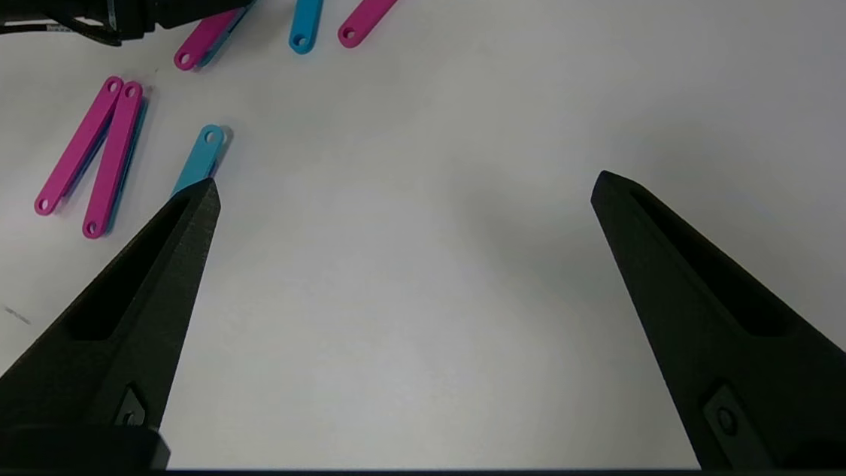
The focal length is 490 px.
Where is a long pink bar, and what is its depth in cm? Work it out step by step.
Location: (85, 138)
Edge pixels: (41, 214), (120, 79)
Size in the image = sqrt((120 - 41)^2 + (214 - 79)^2) = 156 px
True size ≈ 13.0 cm
Distance = focal length * true size / size in the image = 490 * 13.0 / 156 = 40.8 cm
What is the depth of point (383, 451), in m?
0.29
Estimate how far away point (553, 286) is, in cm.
28.5
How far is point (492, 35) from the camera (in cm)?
32.7
